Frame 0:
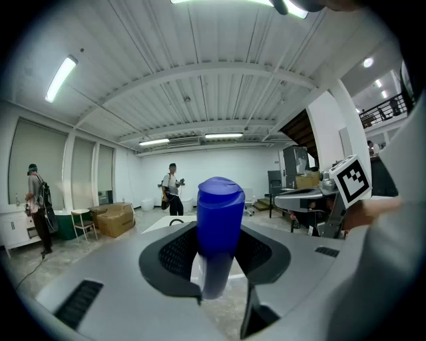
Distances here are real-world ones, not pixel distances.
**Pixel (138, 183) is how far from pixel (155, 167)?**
About 1.22 m.

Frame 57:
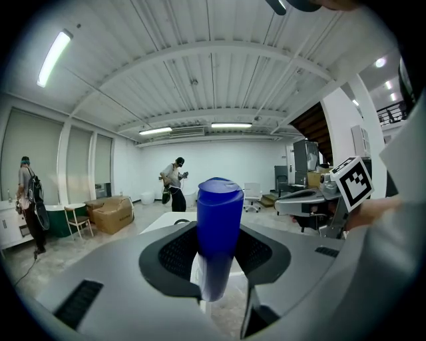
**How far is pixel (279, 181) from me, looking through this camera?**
About 3.78 m.

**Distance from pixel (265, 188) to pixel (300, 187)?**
About 2.23 m.

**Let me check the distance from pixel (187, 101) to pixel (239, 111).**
About 1.38 m.

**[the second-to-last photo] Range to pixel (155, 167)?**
About 4.41 m.

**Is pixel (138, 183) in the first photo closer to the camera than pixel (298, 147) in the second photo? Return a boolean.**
False

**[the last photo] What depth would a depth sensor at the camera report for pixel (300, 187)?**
About 1.82 m.

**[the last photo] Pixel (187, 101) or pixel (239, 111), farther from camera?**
Pixel (239, 111).

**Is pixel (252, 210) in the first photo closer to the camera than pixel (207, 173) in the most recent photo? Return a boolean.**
True

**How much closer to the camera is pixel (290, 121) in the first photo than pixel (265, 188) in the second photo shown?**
1.60 m.

